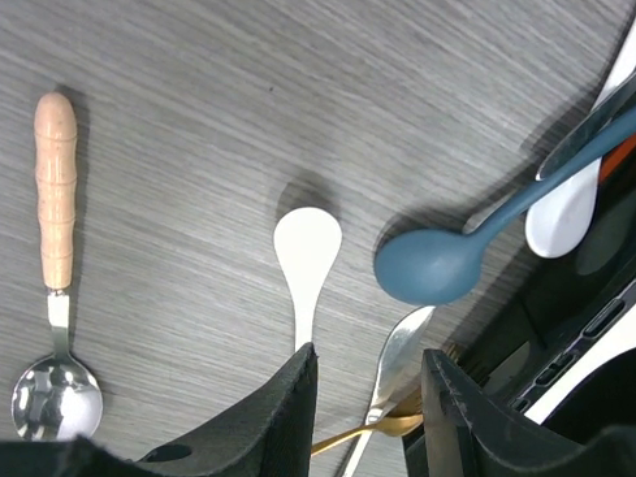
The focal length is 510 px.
Operator: Tell me the along-axis distance from the gripper's tips to the blue spoon seen at (428,265). Give it in centimetres. Roughly is fine. Don't use digits.
Robot: Six centimetres.
Operator: Could you tell me how far to the left or right the blue spoon seen at (428,265) is from the fingers? Give it in centimetres. Roughly is fine. Don't use digits.
Robot: Right two centimetres.
Operator: how far ahead of the gripper tips is the small white ceramic spoon seen at (307,235) along its axis
Give it in centimetres. Roughly is fine. Don't use digits.
Robot: Six centimetres.
